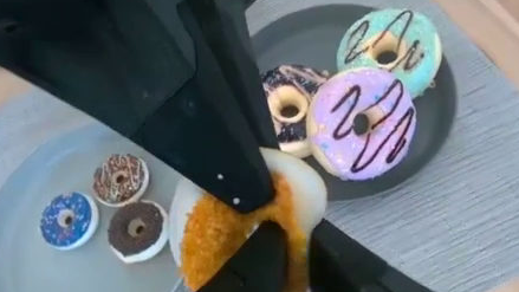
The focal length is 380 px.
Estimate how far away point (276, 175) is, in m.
0.101
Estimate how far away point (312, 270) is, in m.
0.096
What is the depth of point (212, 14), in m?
0.101
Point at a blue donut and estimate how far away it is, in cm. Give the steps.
Position in the image: (391, 36)
Edges: (348, 30), (439, 64)
Apparent size = sqrt((439 - 348)^2 + (64 - 30)^2) = 97 px
Real size ≈ 8.0 cm
Depth = focal length * real size / apparent size = 380 * 8.0 / 97 = 31.3 cm
